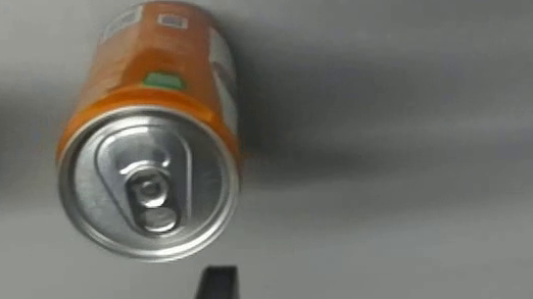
How wide must the gripper open to fit around the orange-gold can? Roughly is fine. Reply in plain English.
Answer: 0.05 metres wide.
How far does the grey tray lie from the point of view of this shot? Roughly is fine. Reply in plain English.
Answer: Close to 0.31 metres.
